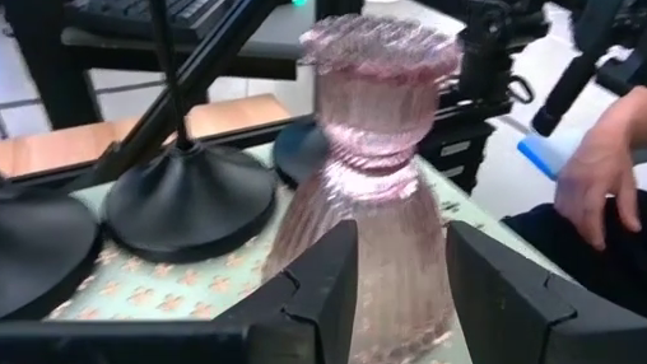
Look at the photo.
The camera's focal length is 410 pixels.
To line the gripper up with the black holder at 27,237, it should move 5 inches left and 1 inch down.
